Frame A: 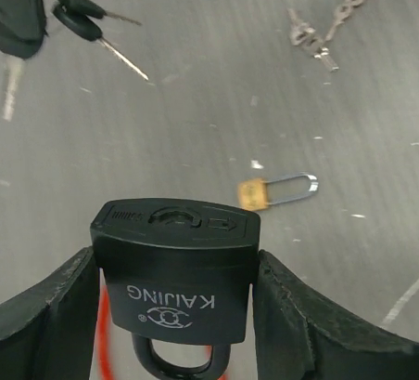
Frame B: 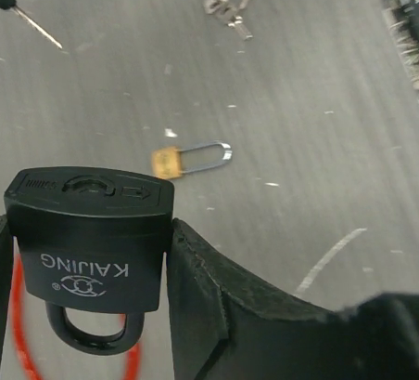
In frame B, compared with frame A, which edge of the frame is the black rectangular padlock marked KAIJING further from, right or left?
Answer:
Right
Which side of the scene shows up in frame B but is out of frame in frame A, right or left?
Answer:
Right
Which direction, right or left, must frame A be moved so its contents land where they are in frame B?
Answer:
Left
